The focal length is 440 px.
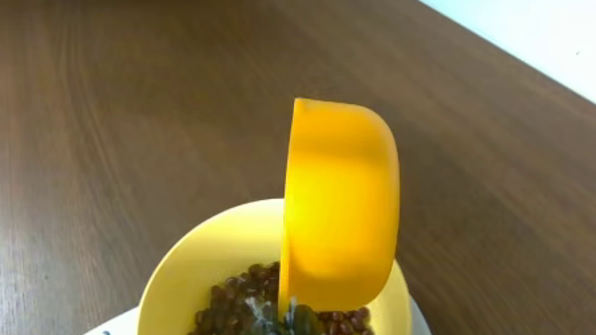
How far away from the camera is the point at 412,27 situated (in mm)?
494

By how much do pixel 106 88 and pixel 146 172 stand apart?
14.8 cm

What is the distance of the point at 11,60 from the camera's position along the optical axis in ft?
1.70

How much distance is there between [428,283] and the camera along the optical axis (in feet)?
0.92

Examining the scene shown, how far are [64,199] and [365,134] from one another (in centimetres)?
32.0

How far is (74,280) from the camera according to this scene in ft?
0.99

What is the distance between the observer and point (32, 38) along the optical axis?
1.820 ft

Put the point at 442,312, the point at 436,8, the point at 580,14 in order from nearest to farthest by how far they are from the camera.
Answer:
1. the point at 442,312
2. the point at 580,14
3. the point at 436,8

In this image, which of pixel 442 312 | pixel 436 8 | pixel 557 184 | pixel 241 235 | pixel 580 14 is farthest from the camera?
pixel 436 8

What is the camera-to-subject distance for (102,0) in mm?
613

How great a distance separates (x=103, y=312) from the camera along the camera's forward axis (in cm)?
28.4

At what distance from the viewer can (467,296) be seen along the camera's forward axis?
0.896ft

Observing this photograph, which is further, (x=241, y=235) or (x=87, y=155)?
(x=87, y=155)

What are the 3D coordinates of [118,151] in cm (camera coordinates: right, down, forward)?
(-16.4, -1.5, 39.2)

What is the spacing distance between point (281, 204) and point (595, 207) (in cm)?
23.7

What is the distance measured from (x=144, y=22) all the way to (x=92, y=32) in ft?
0.22

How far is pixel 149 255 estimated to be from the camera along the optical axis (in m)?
0.31

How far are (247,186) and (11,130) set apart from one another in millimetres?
263

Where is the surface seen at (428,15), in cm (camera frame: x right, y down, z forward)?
(15.2, -17.8, 50.9)

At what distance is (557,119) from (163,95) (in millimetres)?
370

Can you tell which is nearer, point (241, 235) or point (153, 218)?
point (241, 235)

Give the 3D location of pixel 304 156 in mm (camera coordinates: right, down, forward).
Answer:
(1, -3, 113)

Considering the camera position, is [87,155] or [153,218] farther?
[87,155]
